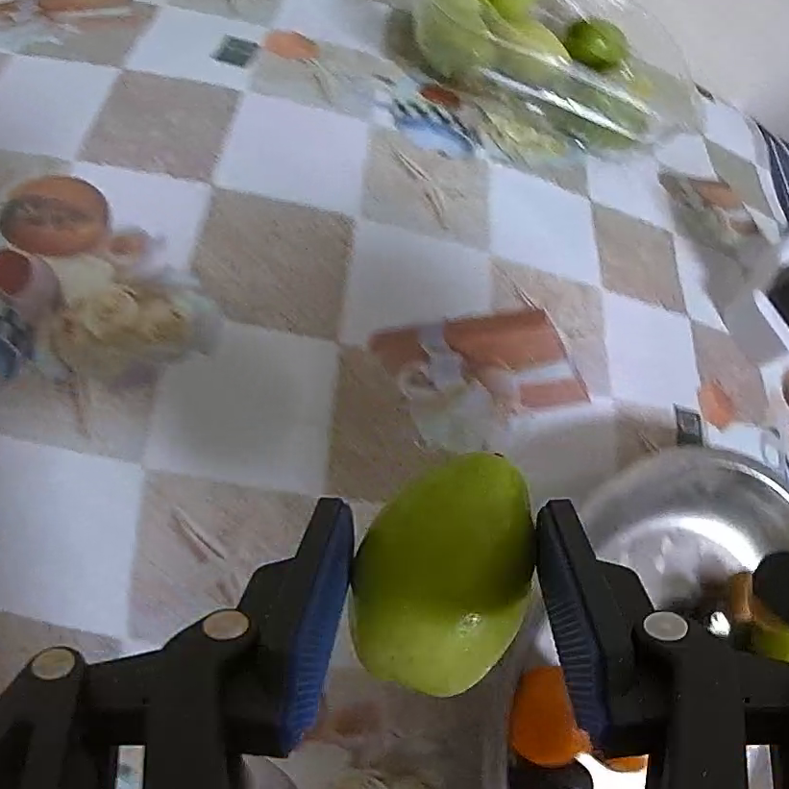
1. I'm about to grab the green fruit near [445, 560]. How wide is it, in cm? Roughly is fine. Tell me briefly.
3 centimeters, roughly.
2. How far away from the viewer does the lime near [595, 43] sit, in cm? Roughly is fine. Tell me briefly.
Depth: 35 centimeters.
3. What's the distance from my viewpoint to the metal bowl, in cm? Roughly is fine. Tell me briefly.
Depth: 26 centimeters.
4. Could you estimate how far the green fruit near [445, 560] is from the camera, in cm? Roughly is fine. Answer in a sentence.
That's 10 centimeters.
